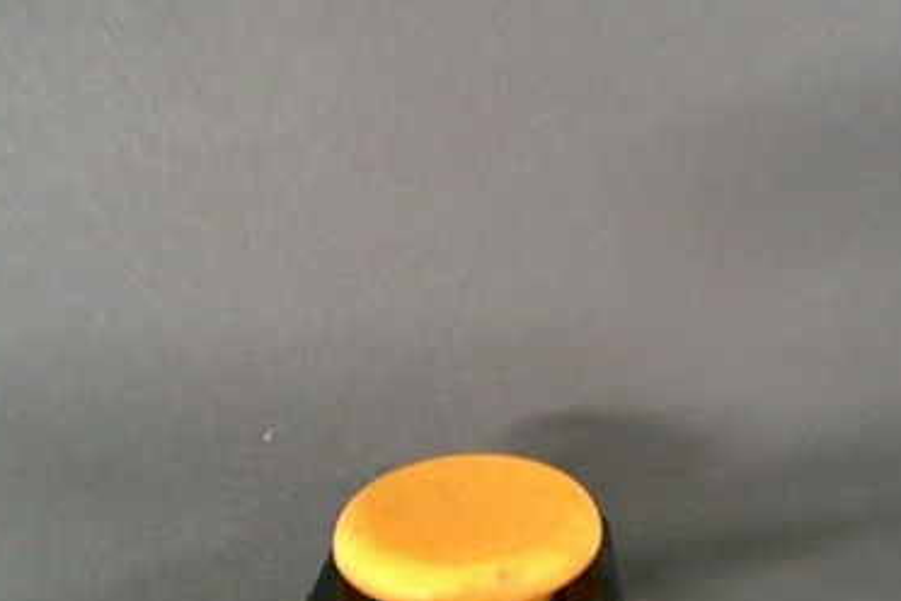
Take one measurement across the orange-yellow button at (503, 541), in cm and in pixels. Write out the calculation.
True span ≈ 3.8 cm
Opposite edges: (335, 541), (599, 541)
Span in pixels = 599 - 335 = 264 px
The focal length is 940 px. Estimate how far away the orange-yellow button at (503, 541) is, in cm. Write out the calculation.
Distance = focal length · true span / span in pixels = 940 · 3.8 / 264 = 13.5 cm
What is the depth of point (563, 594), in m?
0.13
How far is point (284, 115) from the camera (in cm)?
17.8
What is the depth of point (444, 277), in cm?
18.1
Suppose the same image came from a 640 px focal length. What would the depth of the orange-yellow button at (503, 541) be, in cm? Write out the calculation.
Distance = focal length · true span / span in pixels = 640 · 3.8 / 264 = 9.2 cm
